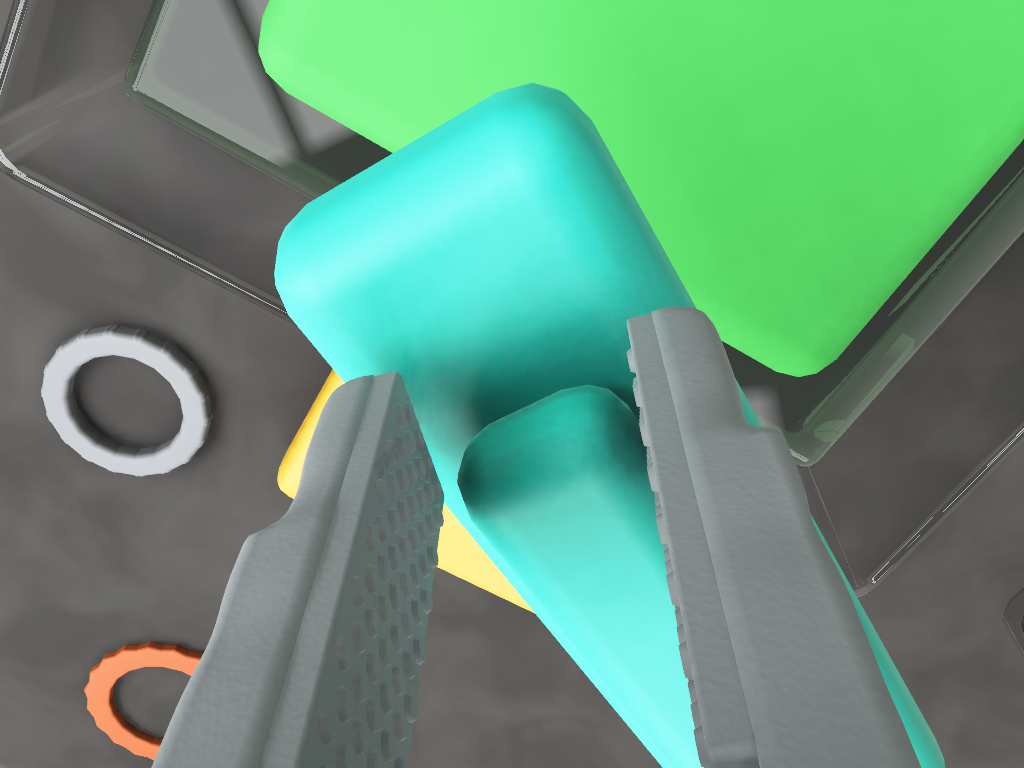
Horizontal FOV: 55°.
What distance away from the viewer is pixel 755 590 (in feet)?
0.25

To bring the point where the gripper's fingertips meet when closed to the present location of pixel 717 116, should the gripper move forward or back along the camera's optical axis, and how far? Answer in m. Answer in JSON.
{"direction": "forward", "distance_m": 0.091}

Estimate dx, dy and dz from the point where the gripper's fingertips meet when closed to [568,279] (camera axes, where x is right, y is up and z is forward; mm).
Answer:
(5, 12, -13)

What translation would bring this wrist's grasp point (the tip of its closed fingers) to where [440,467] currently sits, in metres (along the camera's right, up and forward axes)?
(-0.014, -0.016, 0.007)

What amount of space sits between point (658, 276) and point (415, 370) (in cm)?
3.7

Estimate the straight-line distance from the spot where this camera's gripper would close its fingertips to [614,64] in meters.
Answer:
0.12

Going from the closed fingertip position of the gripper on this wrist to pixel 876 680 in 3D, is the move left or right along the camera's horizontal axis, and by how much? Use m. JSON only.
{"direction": "right", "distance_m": 0.023}

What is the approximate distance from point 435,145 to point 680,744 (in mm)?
104

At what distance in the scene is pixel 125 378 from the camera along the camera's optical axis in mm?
366

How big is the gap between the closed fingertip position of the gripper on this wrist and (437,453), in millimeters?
20

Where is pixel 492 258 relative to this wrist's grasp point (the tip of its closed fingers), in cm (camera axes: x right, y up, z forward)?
(-0.5, 1.4, -1.5)

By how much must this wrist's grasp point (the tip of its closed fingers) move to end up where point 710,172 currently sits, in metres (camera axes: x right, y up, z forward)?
(0.047, 0.050, 0.098)

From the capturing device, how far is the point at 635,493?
0.13 metres

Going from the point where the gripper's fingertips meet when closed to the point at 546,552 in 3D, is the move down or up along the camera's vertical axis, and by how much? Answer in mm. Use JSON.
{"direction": "down", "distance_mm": 26}

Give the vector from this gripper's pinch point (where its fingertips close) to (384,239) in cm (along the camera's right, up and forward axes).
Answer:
(-2.0, 1.7, -1.5)

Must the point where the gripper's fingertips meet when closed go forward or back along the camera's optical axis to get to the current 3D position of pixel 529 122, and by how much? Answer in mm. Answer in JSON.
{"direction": "back", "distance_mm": 20}

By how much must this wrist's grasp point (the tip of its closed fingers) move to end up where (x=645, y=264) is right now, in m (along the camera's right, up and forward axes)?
(0.016, 0.014, -0.010)

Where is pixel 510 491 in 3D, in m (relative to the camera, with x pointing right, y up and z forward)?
(0.000, -0.015, 0.132)

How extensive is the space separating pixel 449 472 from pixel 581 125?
5.7cm

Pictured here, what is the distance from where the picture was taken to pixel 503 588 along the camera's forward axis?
37.4cm
